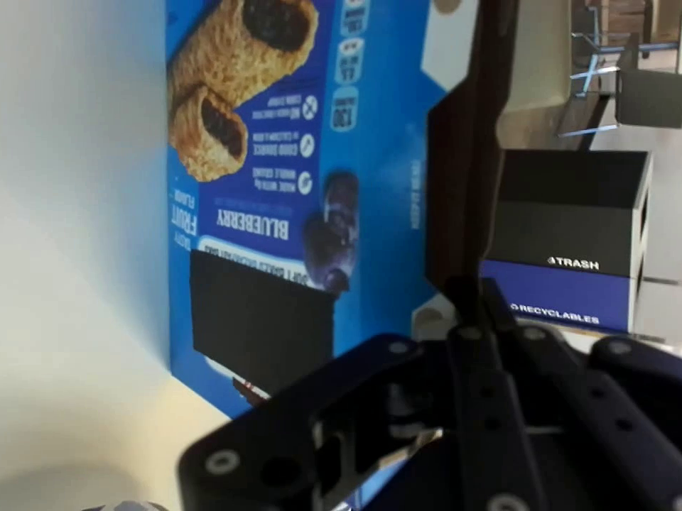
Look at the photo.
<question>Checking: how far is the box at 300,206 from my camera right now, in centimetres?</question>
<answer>17.6 centimetres.</answer>
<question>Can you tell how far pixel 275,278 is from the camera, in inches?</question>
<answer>7.5 inches.</answer>
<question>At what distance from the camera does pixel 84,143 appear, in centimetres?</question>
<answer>22.0 centimetres.</answer>
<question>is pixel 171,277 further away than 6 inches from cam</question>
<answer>Yes.</answer>
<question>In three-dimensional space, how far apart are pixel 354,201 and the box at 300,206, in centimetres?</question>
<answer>2.6 centimetres.</answer>
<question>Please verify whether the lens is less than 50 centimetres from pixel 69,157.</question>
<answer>Yes.</answer>
